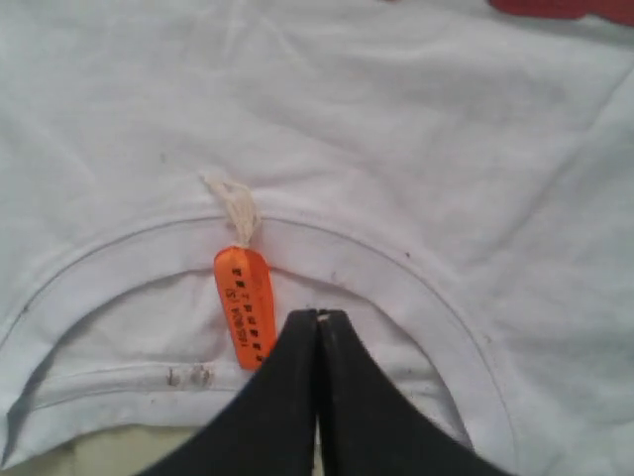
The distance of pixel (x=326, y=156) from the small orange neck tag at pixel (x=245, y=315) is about 6.1 centimeters.
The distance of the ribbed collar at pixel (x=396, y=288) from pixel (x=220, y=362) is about 7.1 centimeters.
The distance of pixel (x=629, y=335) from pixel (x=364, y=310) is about 9.2 centimeters.
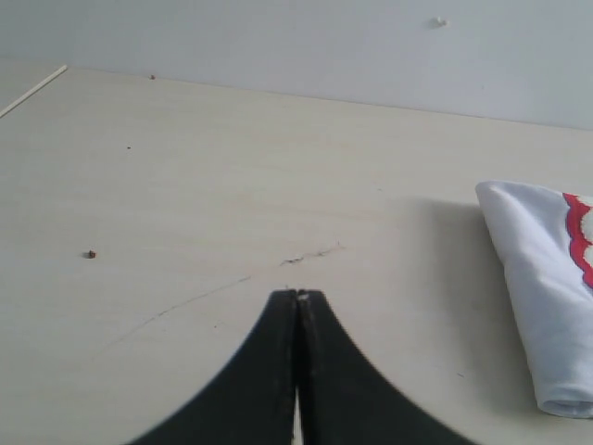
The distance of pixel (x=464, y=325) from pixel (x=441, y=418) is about 8.3 centimeters.
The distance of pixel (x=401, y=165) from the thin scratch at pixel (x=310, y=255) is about 20.0 centimeters.
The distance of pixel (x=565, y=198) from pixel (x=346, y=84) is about 33.9 centimeters.
